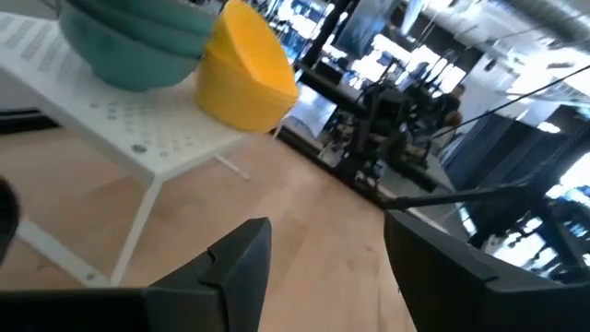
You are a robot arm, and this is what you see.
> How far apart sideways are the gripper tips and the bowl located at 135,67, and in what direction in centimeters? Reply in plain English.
Roughly 13.8 cm left for the bowl located at 135,67.
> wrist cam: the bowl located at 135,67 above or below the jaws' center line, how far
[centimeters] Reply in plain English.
That's 5.1 cm up, gripper frame.
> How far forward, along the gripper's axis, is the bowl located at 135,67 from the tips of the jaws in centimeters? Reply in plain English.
The bowl located at 135,67 is 15.1 cm ahead.
